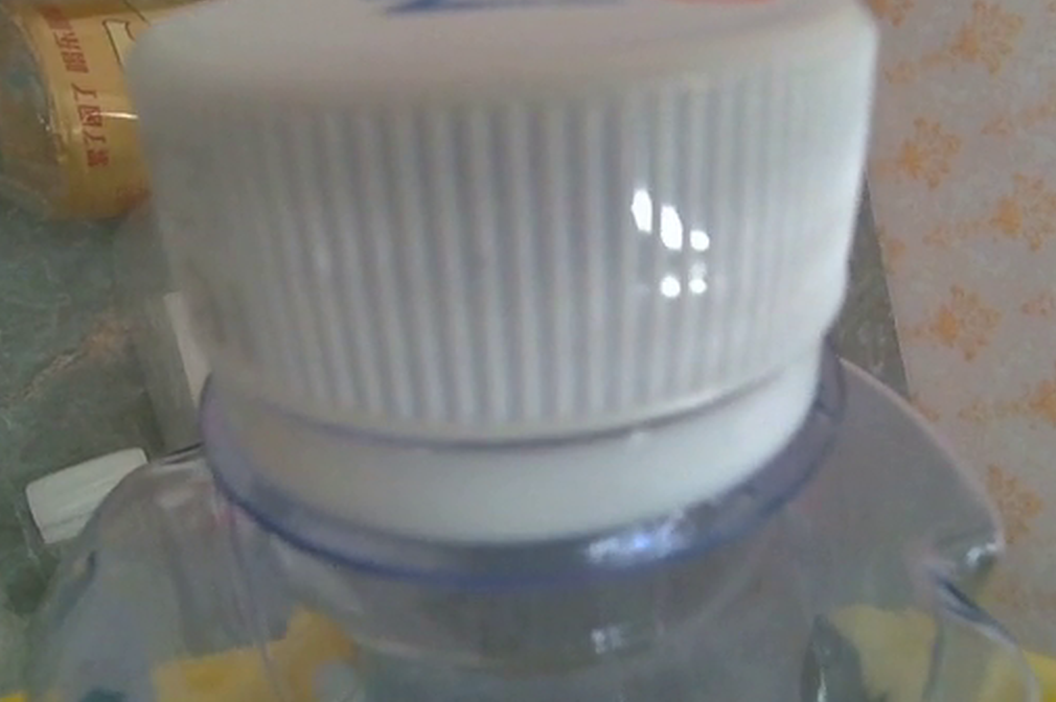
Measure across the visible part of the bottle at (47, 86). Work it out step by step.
Physical span ≈ 6.2 cm
Opposite edges: (47, 1), (47, 216)
Apparent span = 216 − 1 = 215 px
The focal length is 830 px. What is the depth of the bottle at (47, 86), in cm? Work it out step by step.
Distance from the camera = focal length × physical span ÷ apparent span = 830 × 6.2 ÷ 215 = 23.9 cm
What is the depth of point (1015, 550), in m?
0.598
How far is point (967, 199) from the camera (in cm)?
63.9
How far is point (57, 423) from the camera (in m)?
0.264
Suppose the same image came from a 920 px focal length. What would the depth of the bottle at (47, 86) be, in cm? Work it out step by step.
Distance from the camera = focal length × physical span ÷ apparent span = 920 × 6.2 ÷ 215 = 26.5 cm
